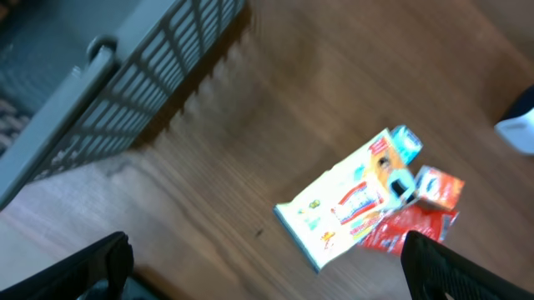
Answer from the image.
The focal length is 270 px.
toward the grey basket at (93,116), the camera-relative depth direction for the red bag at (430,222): closer
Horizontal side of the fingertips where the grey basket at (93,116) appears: left
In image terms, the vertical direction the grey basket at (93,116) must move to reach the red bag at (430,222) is down.
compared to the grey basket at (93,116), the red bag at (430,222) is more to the right in this shot.
